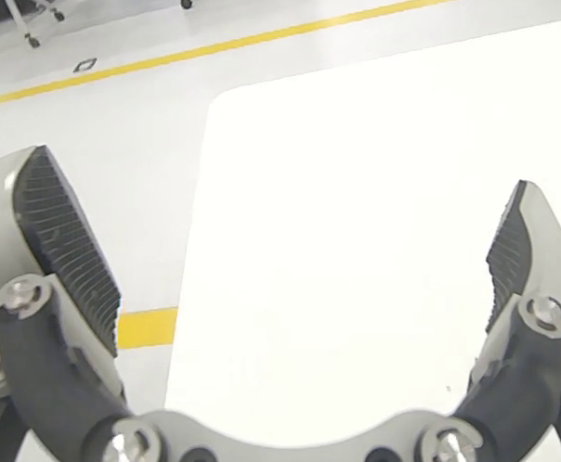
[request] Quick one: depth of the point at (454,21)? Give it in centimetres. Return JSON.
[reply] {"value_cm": 172.1}
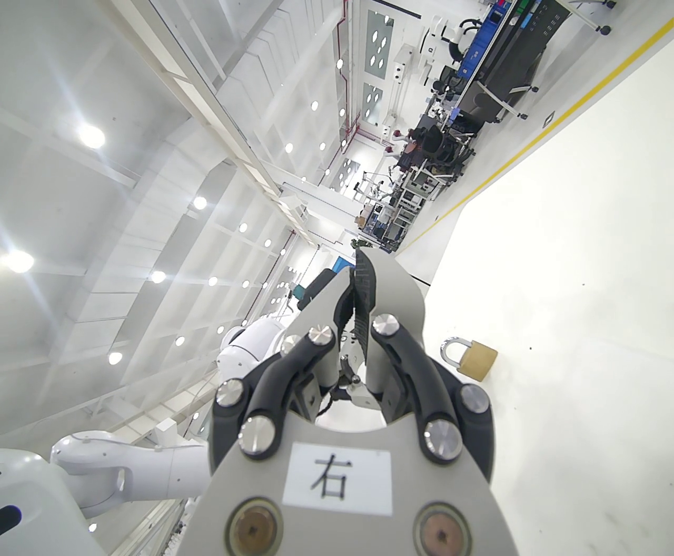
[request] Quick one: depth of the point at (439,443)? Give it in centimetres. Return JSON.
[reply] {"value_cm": 6.2}
